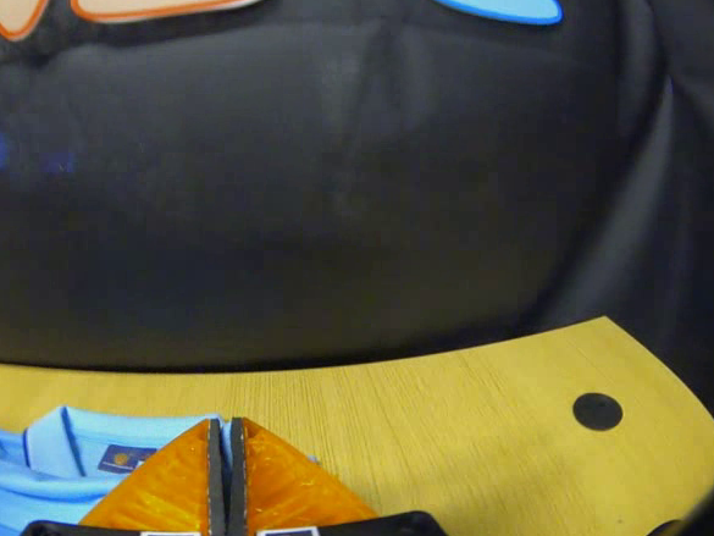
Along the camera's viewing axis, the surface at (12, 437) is 191 millimetres out.
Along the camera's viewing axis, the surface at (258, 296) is 292 millimetres out.
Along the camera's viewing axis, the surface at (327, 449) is 251 millimetres out.
